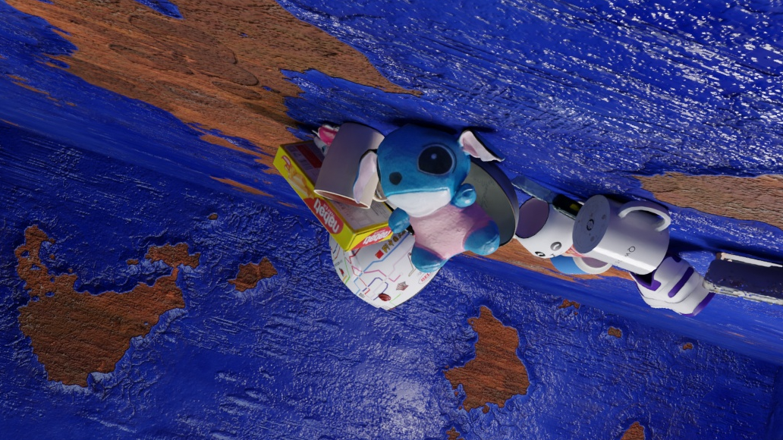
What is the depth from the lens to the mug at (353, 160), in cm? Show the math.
Edges: (349, 122), (349, 204)
True size across the line of sight ≈ 11.4 cm
Size in pixels = 204 − 122 = 82 px
Focal length ≈ 700 px
Depth = focal length × true size / size in pixels = 700 × 11.4 / 82 = 97.3 cm
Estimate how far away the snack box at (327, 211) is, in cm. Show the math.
Edges: (282, 144), (379, 241)
True size across the line of sight ≈ 20.7 cm
Size in pixels = √((379 − 282)² + (241 − 144)²) = 137 px
Depth = focal length × true size / size in pixels = 700 × 20.7 / 137 = 105.8 cm
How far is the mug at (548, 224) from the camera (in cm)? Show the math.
Edges: (543, 200), (544, 258)
True size across the line of sight ≈ 8.6 cm
Size in pixels = √((544 − 543)² + (258 − 200)²) = 58 px
Depth = focal length × true size / size in pixels = 700 × 8.6 / 58 = 103.8 cm
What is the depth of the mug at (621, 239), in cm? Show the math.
Edges: (574, 221), (668, 244)
True size across the line of sight ≈ 13.0 cm
Size in pixels = √((668 − 574)² + (244 − 221)²) = 97 px
Depth = focal length × true size / size in pixels = 700 × 13.0 / 97 = 93.8 cm
